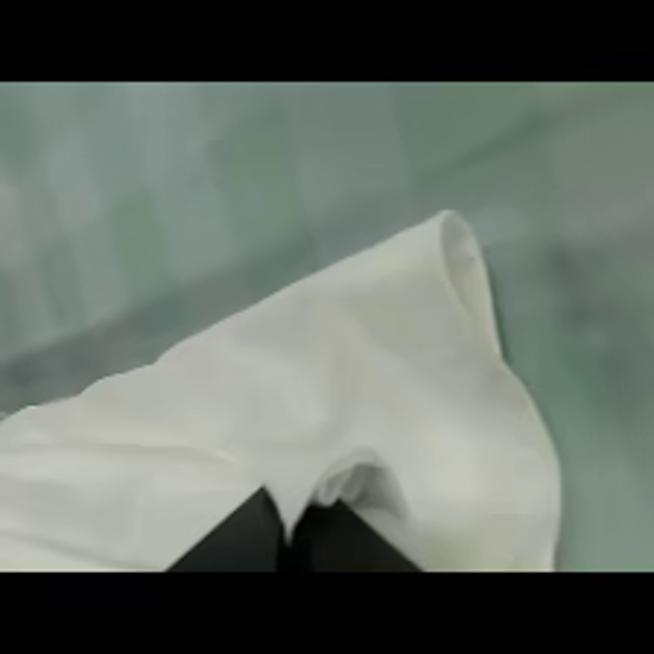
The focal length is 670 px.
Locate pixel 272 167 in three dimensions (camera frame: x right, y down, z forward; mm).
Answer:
(-4, -64, 219)

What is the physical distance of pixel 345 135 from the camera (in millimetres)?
196

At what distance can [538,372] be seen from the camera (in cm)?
17.2

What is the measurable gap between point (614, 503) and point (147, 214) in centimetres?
19.9

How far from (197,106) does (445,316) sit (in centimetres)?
12.2

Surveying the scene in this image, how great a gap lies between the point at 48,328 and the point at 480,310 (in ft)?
0.835

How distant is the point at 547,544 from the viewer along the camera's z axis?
6.97 inches

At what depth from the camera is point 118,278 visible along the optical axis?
0.300 metres

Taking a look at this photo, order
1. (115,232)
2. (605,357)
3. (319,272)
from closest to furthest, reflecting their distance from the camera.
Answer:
(605,357) → (319,272) → (115,232)

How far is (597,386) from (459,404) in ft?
0.119

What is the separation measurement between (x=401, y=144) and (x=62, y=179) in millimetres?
189

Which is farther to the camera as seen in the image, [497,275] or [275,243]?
[275,243]

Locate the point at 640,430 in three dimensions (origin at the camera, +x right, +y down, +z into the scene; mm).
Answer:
(83, 15, 157)

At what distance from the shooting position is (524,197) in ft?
0.535

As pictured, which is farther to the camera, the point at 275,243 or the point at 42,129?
the point at 42,129

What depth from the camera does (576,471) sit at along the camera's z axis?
0.171 metres

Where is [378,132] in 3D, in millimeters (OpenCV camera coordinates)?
(26, -65, 189)

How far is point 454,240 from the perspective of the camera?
17.9cm

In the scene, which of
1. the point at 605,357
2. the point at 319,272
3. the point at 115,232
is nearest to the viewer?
the point at 605,357

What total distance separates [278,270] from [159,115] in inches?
3.20

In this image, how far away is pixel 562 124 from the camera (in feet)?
0.501

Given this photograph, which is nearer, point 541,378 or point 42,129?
point 541,378

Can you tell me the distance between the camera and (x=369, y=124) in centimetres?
19.0
